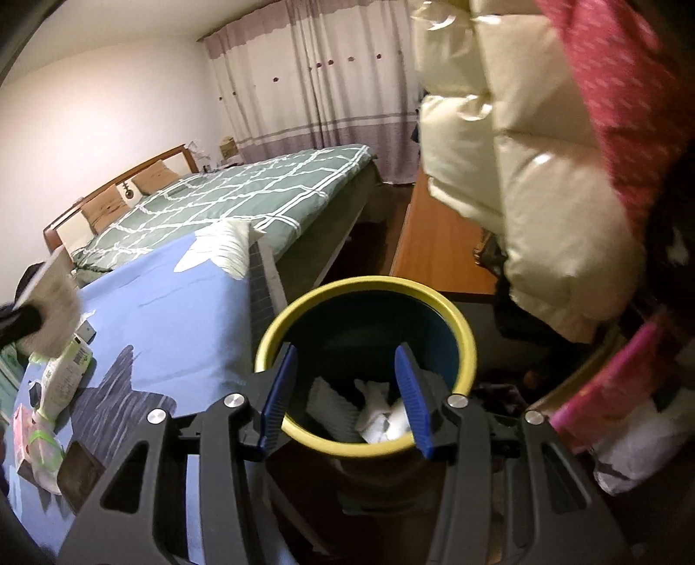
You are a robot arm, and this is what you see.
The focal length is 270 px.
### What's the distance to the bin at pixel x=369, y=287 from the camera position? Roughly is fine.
361 mm from the camera.

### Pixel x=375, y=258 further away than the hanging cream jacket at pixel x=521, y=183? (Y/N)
Y.

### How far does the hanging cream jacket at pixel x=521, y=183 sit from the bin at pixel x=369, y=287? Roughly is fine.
255 mm

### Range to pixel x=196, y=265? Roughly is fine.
Estimated at 373 mm.

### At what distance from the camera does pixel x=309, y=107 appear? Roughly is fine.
It's about 2480 mm away.

